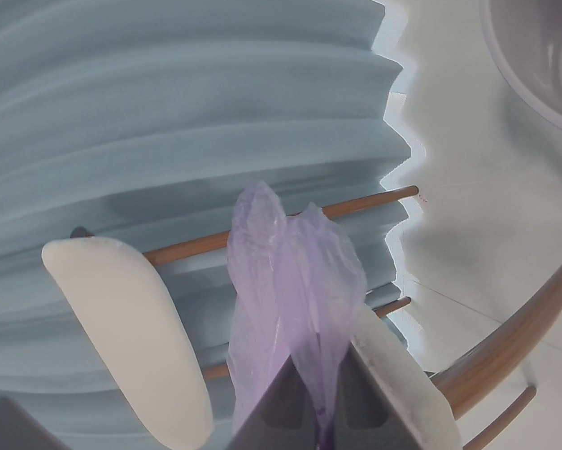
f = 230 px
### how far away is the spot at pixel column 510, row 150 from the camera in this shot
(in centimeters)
27.6

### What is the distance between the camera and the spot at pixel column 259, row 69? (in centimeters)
38.4

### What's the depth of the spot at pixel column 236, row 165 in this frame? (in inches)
15.7

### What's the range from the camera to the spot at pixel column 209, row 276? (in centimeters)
52.2

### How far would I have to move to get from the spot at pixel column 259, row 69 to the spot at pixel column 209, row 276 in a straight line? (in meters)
0.444

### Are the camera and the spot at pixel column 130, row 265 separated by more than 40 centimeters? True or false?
false

